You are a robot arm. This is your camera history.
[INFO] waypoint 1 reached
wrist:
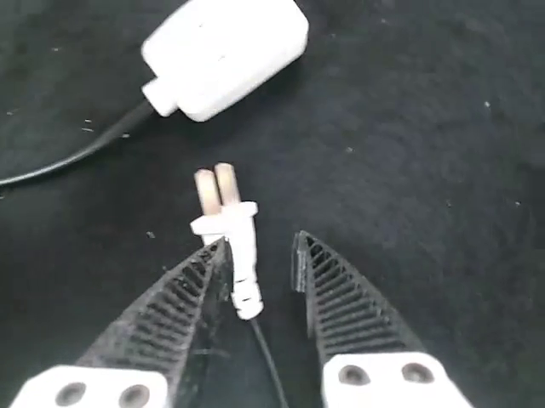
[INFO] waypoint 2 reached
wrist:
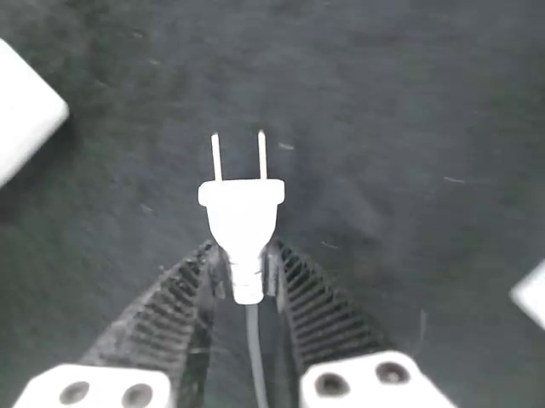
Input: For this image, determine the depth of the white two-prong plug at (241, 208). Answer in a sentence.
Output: The camera is separated from the white two-prong plug at (241, 208) by 11.0 centimeters.
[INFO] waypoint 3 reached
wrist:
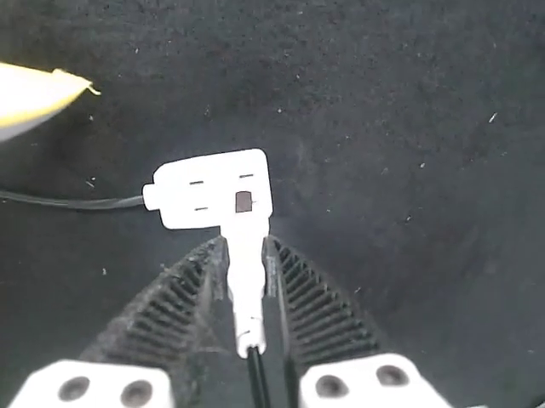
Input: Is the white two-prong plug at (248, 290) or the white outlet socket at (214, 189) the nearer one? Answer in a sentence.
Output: Depth-wise, of the white two-prong plug at (248, 290) and the white outlet socket at (214, 189), the nearer is the white two-prong plug.
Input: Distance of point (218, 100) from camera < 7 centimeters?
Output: no
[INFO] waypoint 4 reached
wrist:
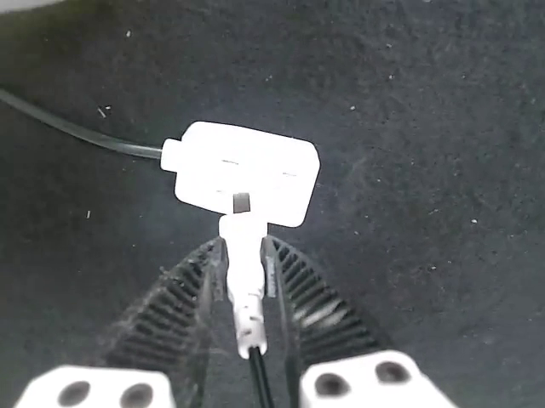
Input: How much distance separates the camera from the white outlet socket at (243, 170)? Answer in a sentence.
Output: From the viewpoint of this photo, the white outlet socket at (243, 170) is 13.8 centimeters away.
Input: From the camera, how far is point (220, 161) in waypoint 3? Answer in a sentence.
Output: The camera's distance to point (220, 161) in waypoint 3 comes out to 16.7 centimeters.
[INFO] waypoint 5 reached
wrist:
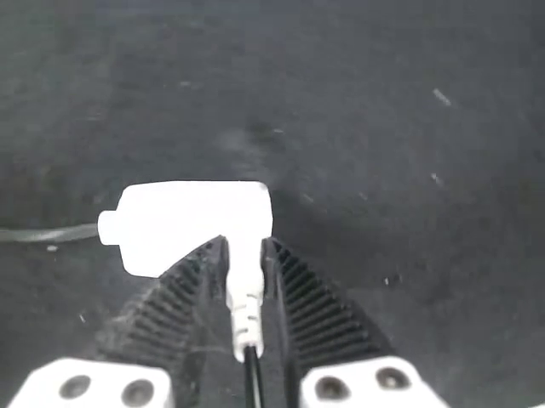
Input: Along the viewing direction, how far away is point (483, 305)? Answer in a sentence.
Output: Measured from the camera, point (483, 305) is 14.6 centimeters away.
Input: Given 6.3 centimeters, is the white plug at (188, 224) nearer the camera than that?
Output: no
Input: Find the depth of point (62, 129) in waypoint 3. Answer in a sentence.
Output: The z-distance from the camera to point (62, 129) in waypoint 3 is 17.1 centimeters.
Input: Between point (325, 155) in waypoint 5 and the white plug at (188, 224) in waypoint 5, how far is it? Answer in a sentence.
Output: The white plug at (188, 224) in waypoint 5 and point (325, 155) in waypoint 5 are 5.2 centimeters apart.
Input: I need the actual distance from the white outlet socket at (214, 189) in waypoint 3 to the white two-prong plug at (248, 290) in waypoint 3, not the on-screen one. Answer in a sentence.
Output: Between the white outlet socket at (214, 189) in waypoint 3 and the white two-prong plug at (248, 290) in waypoint 3, the distance is 6.3 centimeters.
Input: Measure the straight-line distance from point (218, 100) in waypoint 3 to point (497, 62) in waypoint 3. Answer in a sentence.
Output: From point (218, 100) in waypoint 3 to point (497, 62) in waypoint 3 it is 13.1 centimeters.
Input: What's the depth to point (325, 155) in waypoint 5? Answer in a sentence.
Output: From the lens, point (325, 155) in waypoint 5 is about 11.9 centimeters away.
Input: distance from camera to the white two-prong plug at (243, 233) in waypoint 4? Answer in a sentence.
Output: The camera is separated from the white two-prong plug at (243, 233) in waypoint 4 by 12.7 centimeters.
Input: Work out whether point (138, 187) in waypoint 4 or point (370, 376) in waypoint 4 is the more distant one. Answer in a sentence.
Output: Checking point (138, 187) in waypoint 4 against point (370, 376) in waypoint 4, the farther from the camera turns out to be point (138, 187) in waypoint 4.
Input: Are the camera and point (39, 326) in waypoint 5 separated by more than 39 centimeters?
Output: no
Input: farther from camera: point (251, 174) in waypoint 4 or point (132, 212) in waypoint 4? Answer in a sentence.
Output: As for point (251, 174) in waypoint 4 and point (132, 212) in waypoint 4, the farther away is point (132, 212) in waypoint 4.
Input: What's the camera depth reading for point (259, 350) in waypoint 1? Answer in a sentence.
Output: The camera's distance to point (259, 350) in waypoint 1 comes out to 14.2 centimeters.
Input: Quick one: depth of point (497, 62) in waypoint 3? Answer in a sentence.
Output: Relative to the camera, point (497, 62) in waypoint 3 sits at a depth of 18.0 centimeters.
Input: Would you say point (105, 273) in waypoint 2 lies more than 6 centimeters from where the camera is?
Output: yes
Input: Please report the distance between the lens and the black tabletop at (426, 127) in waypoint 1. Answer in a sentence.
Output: The scene depth at the black tabletop at (426, 127) in waypoint 1 is 14.2 centimeters.
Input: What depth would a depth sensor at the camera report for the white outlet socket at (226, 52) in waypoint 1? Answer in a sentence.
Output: The camera is separated from the white outlet socket at (226, 52) in waypoint 1 by 12.4 centimeters.
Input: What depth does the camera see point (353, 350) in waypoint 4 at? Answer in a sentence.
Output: Seen from the camera, point (353, 350) in waypoint 4 lies at a depth of 8.3 centimeters.
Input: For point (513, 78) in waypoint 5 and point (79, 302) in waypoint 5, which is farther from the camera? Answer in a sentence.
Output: Ranking point (513, 78) in waypoint 5 and point (79, 302) in waypoint 5 by depth, the farther comes out as point (79, 302) in waypoint 5.
